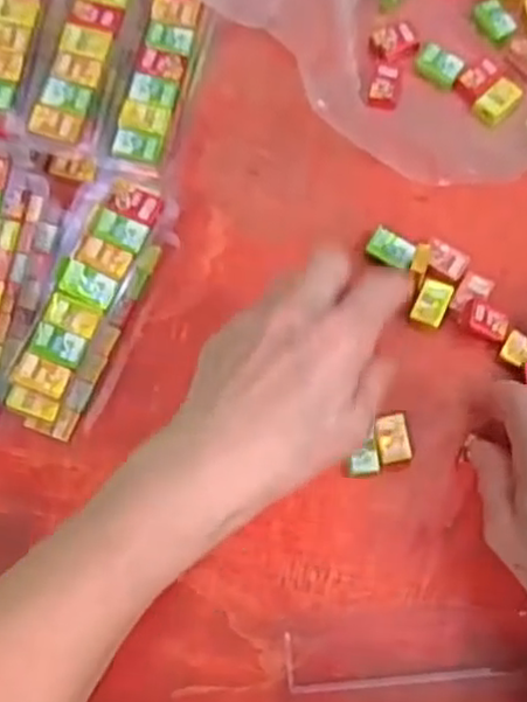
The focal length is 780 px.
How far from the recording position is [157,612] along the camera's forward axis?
376mm

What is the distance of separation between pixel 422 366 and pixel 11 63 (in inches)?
10.69

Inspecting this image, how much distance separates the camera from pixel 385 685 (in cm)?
35.9

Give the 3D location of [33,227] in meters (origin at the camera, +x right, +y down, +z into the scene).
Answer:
(-0.121, -0.060, 0.448)

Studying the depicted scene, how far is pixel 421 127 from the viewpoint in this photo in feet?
1.602

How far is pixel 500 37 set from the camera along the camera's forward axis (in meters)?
0.509

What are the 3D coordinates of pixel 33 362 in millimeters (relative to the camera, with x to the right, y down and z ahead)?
(-112, 9, 398)

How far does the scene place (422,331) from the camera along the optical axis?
435 mm

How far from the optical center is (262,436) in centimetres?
31.1

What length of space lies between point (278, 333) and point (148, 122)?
0.620 feet

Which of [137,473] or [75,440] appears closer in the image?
[137,473]

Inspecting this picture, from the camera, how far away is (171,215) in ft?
1.474

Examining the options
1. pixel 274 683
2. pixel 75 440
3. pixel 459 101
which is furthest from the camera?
pixel 459 101

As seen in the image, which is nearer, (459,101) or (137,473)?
(137,473)

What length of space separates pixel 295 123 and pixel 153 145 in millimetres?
86

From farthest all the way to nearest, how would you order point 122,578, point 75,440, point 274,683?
point 75,440, point 274,683, point 122,578

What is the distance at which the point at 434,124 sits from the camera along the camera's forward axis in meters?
0.489

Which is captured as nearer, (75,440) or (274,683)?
(274,683)

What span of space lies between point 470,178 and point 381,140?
55mm

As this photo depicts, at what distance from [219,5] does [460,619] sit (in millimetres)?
363

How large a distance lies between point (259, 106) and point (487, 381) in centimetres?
20.9

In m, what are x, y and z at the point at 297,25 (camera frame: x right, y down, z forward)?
(0.021, -0.176, 0.496)

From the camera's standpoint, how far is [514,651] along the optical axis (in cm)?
36.2
